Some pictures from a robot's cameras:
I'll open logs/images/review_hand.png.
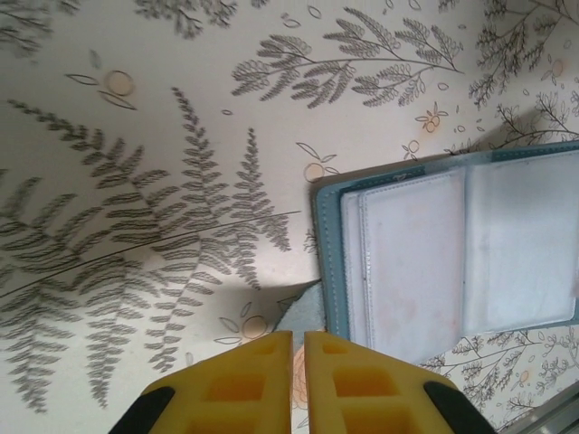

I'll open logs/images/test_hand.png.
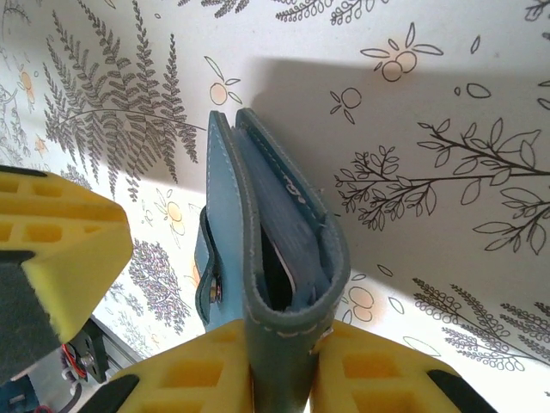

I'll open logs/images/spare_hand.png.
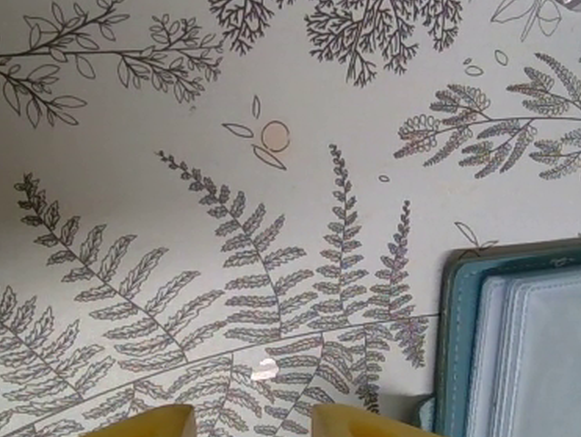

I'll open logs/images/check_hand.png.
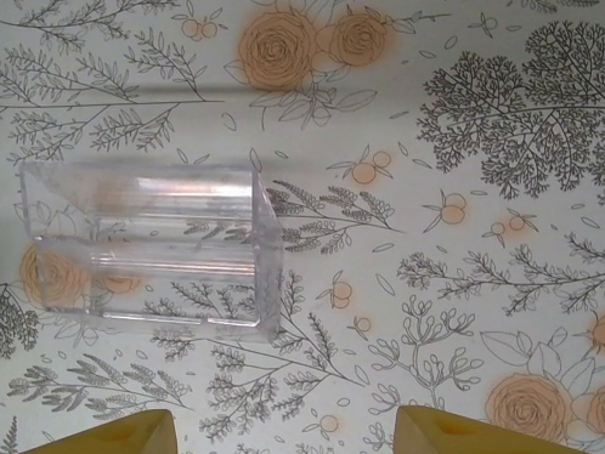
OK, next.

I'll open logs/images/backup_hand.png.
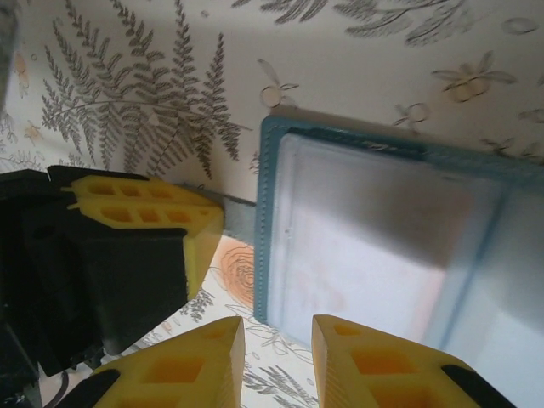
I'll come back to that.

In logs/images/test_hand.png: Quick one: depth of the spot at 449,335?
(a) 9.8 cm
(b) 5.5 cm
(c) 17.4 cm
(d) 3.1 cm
(a)

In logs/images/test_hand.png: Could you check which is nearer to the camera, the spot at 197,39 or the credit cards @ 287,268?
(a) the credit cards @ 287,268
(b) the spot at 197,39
(a)

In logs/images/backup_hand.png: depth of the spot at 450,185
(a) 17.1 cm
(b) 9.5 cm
(b)

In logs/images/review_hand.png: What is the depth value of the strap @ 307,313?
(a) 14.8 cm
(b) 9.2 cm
(a)

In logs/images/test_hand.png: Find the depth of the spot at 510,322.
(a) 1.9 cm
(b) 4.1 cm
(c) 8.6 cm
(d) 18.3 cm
(c)

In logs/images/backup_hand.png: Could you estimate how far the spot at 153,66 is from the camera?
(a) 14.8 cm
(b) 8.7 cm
(a)

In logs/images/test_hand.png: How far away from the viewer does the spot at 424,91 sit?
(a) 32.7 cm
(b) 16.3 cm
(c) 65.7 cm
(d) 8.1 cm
(d)

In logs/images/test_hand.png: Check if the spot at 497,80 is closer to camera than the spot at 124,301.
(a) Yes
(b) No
(a)

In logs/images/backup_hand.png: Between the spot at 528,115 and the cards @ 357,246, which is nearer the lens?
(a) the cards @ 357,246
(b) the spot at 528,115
(b)

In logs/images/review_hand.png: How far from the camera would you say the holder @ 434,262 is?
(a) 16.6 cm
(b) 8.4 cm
(a)

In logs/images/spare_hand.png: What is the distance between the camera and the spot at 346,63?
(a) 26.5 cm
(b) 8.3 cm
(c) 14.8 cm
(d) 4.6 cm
(c)

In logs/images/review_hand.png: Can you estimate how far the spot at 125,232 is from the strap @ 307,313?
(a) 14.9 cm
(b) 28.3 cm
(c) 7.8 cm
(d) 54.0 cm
(c)

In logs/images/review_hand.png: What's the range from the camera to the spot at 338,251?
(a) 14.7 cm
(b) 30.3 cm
(a)

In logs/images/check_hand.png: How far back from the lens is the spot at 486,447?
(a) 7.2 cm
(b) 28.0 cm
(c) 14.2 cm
(a)

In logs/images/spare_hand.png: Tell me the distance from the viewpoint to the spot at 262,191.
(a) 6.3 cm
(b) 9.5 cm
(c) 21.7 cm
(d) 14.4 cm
(d)

